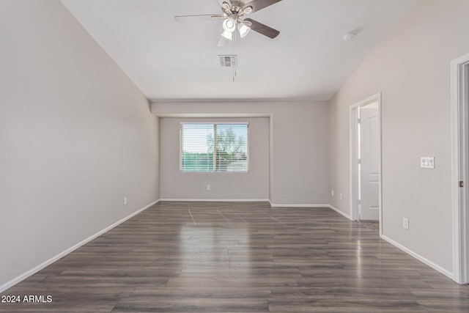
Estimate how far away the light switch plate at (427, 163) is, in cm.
259.2
